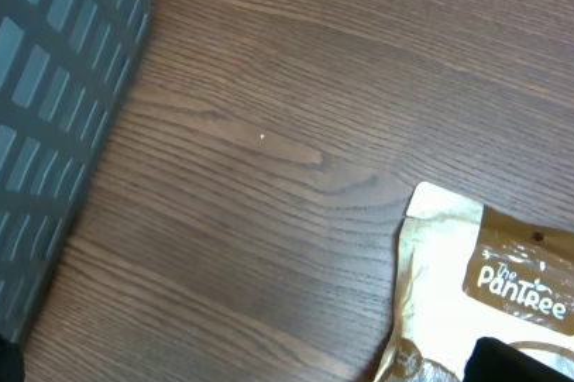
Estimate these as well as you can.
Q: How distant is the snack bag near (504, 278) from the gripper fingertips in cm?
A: 24.3 centimeters
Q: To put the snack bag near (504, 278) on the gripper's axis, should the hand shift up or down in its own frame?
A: down
